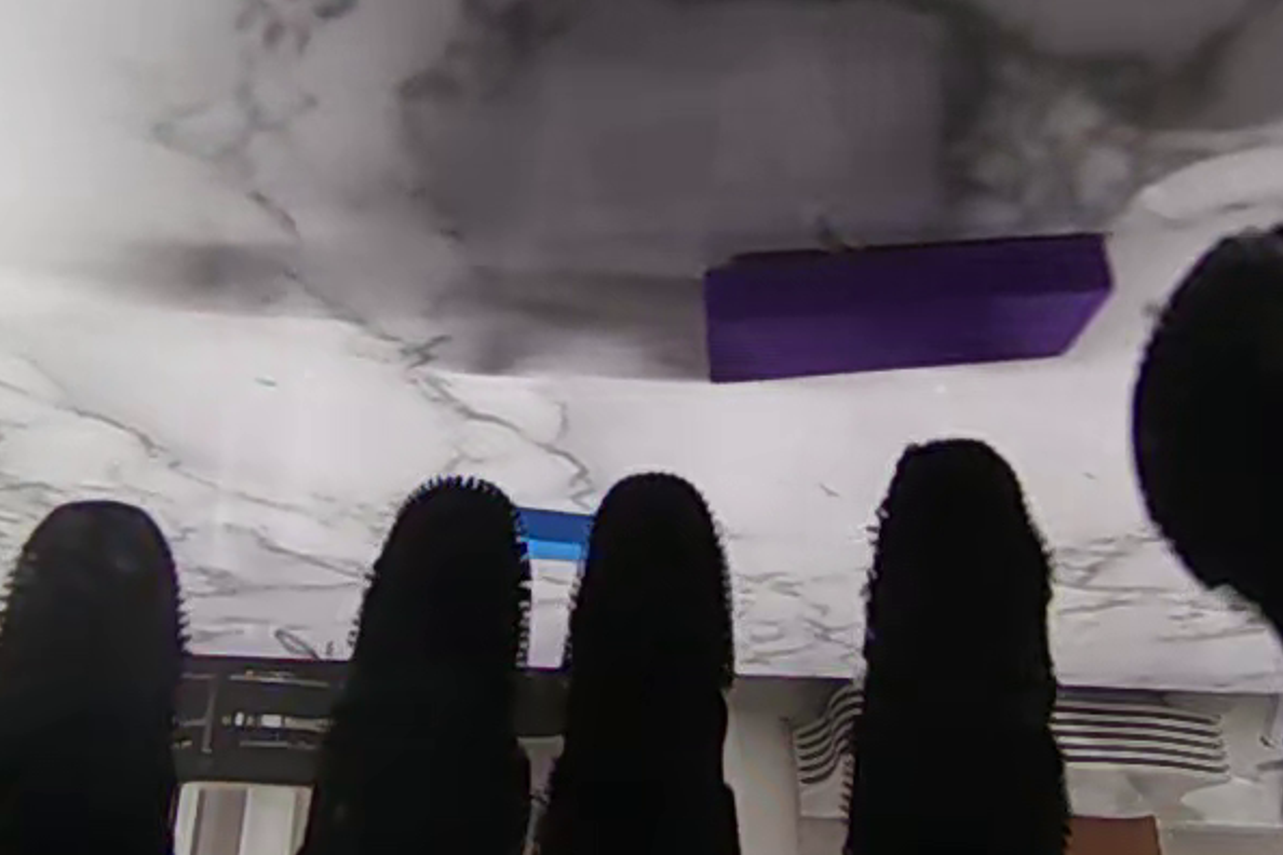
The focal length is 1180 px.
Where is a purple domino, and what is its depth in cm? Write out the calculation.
Position in the image: (899, 303)
Edge pixels: (705, 320), (1110, 292)
Size in the image = √((1110 − 705)² + (320 − 292)²) = 406 px
Physical size ≈ 4.4 cm
Depth = focal length × physical size / size in the image = 1180 × 4.4 / 406 = 12.8 cm
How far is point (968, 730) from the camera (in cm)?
11.5
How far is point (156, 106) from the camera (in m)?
0.107
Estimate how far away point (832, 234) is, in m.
0.129
